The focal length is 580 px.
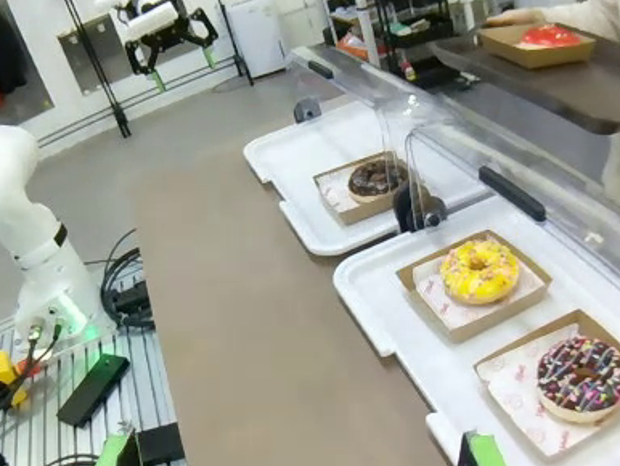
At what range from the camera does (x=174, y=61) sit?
428.0 centimetres

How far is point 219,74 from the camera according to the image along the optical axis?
444.1cm

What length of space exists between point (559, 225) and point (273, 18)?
408.4 centimetres

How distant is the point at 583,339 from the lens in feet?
1.758

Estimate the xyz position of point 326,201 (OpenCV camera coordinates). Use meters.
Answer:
(0.027, -0.049, 0.910)

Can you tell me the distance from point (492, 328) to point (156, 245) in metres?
0.592

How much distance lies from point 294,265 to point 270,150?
38.2cm

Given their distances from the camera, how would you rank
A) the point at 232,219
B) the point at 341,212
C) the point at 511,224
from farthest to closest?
the point at 232,219, the point at 341,212, the point at 511,224

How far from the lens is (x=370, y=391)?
0.607m

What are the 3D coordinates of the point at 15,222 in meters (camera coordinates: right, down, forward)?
(-0.510, -0.026, 0.921)

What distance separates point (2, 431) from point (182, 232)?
491mm

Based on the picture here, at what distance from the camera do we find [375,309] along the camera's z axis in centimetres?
69.5

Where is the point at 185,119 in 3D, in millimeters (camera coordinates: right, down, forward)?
(-868, -810, 3999)

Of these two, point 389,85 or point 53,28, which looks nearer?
point 389,85

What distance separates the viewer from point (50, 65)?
394.7cm

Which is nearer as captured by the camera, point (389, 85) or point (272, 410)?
point (272, 410)

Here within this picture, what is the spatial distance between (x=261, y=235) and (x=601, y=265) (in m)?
0.583

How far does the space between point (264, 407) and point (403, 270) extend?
238 millimetres

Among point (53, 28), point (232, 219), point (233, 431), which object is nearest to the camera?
point (233, 431)

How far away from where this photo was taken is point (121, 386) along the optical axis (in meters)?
0.927

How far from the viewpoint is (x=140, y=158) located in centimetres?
365.2

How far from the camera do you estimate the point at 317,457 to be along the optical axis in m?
0.552

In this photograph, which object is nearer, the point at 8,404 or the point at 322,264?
the point at 322,264
